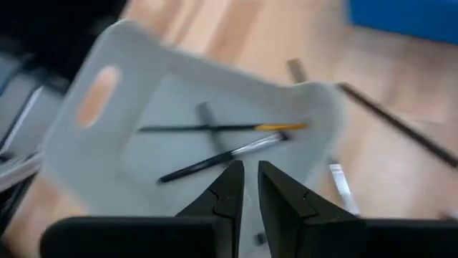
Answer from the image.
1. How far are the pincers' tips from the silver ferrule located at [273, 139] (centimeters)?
10.7
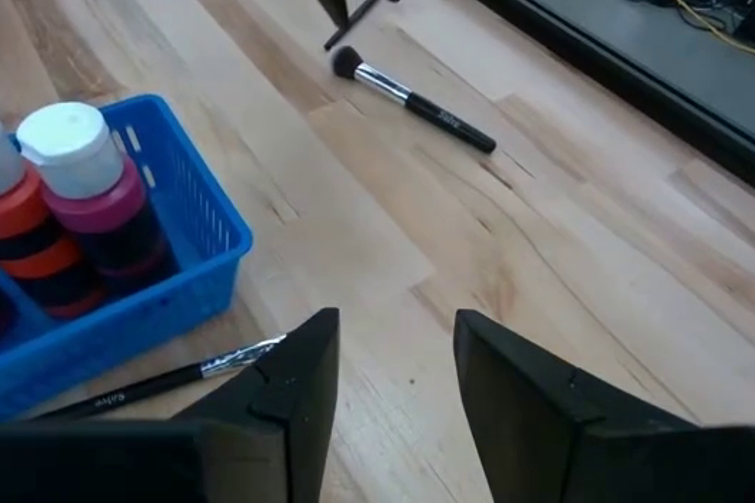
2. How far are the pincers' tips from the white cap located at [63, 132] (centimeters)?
12.9
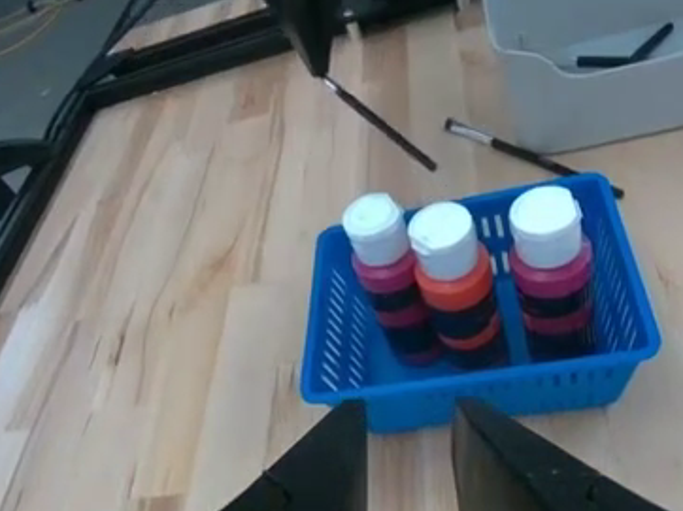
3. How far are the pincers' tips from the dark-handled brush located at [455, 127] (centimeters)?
38.5
